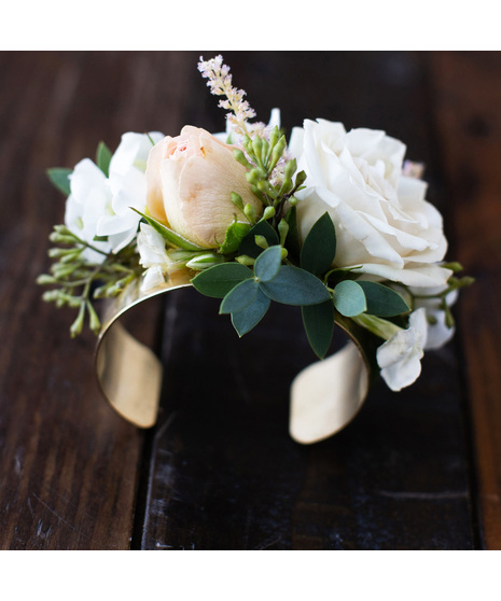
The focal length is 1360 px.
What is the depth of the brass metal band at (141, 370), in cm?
31.8
